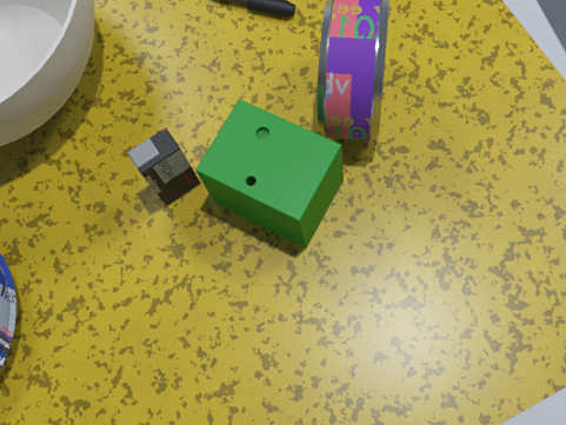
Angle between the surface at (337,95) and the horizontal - 53 deg
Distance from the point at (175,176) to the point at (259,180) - 6.0 centimeters
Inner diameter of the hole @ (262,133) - 0.8 centimeters
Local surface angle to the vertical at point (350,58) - 66 deg
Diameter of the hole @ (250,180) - 0.6 centimeters
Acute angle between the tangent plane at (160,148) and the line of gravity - 90 deg
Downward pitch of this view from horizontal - 71 deg
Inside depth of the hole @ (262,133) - 0.4 centimeters
